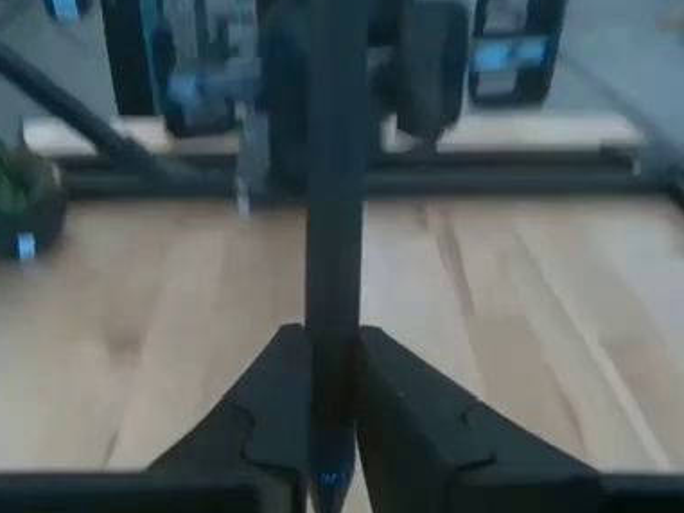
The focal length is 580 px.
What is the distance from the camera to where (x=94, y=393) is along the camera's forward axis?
377 millimetres

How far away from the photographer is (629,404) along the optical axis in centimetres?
39.0

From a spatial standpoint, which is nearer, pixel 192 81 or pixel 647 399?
pixel 192 81

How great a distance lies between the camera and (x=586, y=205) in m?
0.586

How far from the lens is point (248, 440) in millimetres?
63

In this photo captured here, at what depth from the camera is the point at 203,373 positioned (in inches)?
15.60

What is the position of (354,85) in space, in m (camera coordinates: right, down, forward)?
(0.002, -0.026, 0.088)

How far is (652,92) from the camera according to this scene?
3058mm

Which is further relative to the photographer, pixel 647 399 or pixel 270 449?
pixel 647 399

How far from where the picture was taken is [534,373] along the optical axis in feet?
1.343

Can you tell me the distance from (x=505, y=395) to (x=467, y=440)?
1.134 ft

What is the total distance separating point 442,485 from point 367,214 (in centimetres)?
50.4

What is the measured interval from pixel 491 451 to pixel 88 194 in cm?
58.5

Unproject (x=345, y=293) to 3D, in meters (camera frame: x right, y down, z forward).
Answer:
(0.000, 0.006, 0.095)

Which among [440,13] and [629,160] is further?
[629,160]

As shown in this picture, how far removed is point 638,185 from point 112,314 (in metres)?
0.511

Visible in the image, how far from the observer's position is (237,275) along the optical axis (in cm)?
48.4
